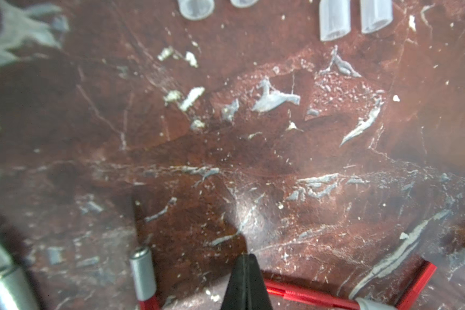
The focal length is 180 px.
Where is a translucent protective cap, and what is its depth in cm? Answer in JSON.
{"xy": [340, 28], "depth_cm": 8.2}
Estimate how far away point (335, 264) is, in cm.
12.4
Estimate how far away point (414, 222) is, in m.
0.142
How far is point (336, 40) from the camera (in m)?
0.093
